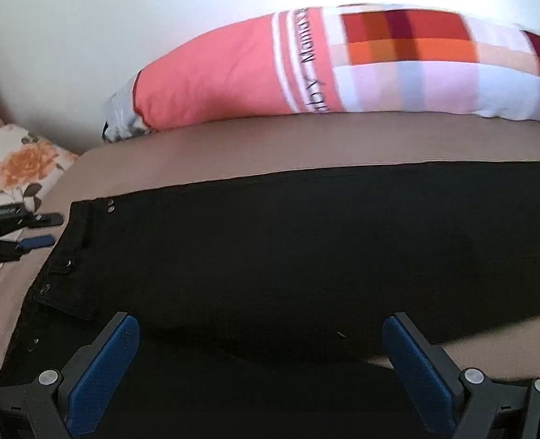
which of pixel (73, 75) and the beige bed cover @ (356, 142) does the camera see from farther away pixel (73, 75)
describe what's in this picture A black garment is spread out on a beige bed surface, with a red and plaid pillow or rolled bedding behind it, a floral fabric at the left, and two blue-padded gripper fingers in the foreground.
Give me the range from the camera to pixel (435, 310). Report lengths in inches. 6.8
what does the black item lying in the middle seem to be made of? Soft black fabric
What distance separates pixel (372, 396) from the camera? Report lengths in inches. 6.0
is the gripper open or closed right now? The gripper is open, with its two fingers spread well apart.
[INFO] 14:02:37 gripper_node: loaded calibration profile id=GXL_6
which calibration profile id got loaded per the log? The log shows calibration profile GXL_6 was loaded.
